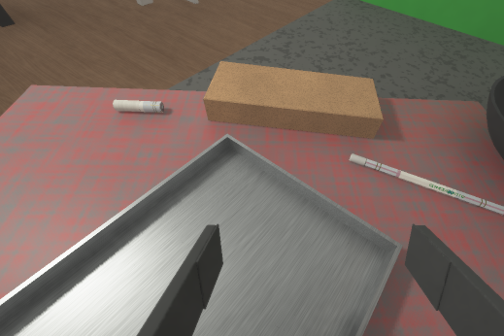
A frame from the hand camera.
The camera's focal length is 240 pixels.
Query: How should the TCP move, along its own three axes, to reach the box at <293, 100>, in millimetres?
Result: 6 left, then 52 up, then 157 forward
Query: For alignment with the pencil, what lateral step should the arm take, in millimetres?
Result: 115 right
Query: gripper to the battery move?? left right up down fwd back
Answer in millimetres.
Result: 157 left, then 47 up, then 158 forward
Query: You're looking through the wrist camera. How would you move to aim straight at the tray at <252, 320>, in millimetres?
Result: 31 left, then 68 down
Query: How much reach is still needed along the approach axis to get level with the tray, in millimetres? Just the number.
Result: 21
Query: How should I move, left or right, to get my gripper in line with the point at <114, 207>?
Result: left
